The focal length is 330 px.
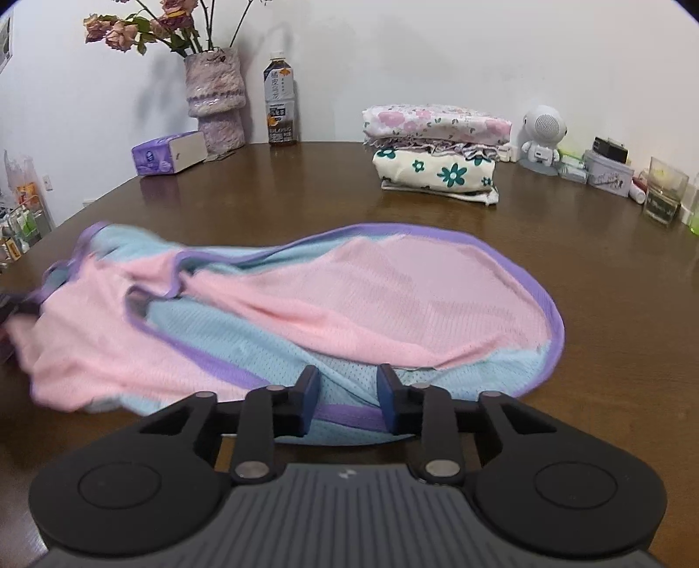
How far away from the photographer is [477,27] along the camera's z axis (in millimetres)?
426

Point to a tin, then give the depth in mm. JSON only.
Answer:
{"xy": [607, 178], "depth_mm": 448}

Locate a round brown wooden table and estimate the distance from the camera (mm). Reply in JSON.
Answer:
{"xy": [612, 306], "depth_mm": 211}

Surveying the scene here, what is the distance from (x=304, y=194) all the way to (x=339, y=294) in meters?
0.218

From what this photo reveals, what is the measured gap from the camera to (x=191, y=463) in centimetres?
5.4

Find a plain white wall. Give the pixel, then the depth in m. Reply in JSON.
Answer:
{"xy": [436, 52], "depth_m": 0.484}

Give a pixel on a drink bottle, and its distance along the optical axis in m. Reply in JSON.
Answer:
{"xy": [281, 106], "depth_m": 0.574}

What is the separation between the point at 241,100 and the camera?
1.937ft

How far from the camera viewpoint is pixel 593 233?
12.31 inches

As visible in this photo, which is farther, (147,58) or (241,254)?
(147,58)

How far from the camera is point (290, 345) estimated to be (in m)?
0.164

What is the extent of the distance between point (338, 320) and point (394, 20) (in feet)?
2.038

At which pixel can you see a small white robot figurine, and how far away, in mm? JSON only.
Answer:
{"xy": [542, 136], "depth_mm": 468}

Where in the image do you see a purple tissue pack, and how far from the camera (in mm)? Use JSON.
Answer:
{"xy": [168, 153], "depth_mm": 493}

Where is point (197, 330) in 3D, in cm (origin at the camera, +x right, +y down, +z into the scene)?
(-9.3, 2.2, 18.4)

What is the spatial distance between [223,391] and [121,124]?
108.3 cm

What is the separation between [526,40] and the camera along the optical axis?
0.408 metres

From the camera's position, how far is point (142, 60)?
0.607 metres

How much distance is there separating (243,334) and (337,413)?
0.071 metres

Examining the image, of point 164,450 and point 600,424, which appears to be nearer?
point 164,450

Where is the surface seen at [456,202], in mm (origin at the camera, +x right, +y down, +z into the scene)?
(127, -109, 361)

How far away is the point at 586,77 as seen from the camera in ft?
1.318
